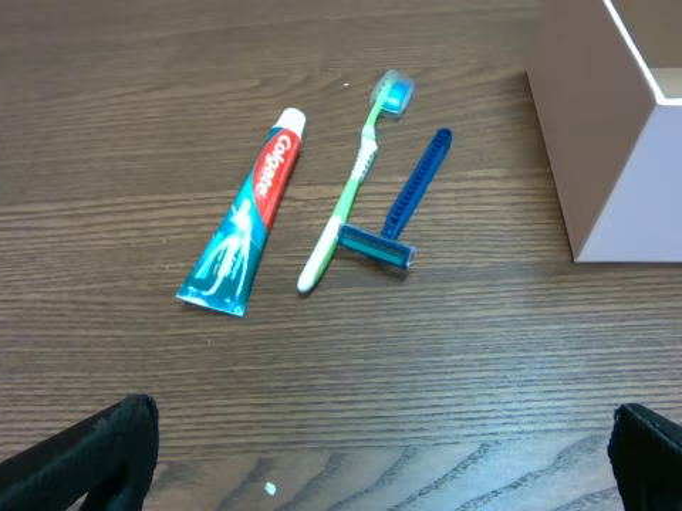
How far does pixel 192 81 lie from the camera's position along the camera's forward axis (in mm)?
374

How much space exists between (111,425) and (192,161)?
0.845ft

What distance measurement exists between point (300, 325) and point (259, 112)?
179 millimetres

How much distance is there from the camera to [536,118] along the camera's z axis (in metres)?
0.310

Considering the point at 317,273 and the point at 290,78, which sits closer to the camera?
the point at 317,273

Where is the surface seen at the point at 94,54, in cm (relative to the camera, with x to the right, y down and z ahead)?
(-20.7, -17.0, 41.1)

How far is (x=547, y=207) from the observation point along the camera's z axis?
0.262 m

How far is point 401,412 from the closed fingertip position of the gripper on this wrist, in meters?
0.115

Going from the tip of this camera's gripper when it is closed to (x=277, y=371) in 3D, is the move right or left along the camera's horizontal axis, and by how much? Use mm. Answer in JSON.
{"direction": "left", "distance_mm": 38}

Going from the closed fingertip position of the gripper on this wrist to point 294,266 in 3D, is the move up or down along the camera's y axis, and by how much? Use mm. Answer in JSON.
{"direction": "up", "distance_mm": 28}

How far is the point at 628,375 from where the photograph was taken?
0.652 ft

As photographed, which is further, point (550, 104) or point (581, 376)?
point (550, 104)

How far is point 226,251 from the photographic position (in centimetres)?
25.2

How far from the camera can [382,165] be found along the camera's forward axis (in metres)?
0.297

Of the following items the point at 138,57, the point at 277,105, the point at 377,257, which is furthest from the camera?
the point at 138,57

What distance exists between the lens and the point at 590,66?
216 mm

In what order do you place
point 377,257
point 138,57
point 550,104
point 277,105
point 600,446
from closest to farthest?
1. point 600,446
2. point 377,257
3. point 550,104
4. point 277,105
5. point 138,57

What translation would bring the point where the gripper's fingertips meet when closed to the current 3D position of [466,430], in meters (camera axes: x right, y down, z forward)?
(0.045, 0.042, 0.099)

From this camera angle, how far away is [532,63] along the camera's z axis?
12.74 inches

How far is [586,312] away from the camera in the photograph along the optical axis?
8.64 inches

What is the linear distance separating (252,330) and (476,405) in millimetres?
114

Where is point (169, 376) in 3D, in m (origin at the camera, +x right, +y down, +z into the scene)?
(-0.080, 0.057, 0.226)

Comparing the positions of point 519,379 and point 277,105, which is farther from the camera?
point 277,105

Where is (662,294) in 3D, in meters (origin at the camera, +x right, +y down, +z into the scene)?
(0.166, 0.020, 0.220)

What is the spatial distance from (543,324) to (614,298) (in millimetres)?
42

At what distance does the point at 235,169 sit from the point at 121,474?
243 mm

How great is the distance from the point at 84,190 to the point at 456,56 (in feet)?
0.942
